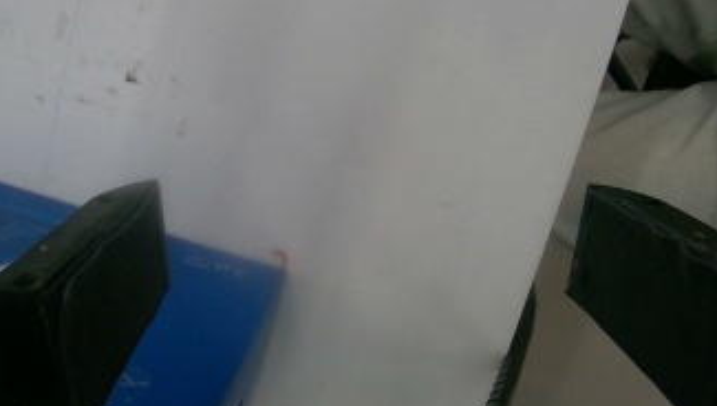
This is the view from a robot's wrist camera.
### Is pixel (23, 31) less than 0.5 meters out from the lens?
Yes.

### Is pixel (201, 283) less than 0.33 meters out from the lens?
Yes.

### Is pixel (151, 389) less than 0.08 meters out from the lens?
No.

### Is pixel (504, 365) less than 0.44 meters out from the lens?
Yes.

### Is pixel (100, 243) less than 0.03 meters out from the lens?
No.

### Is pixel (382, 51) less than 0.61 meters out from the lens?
Yes.

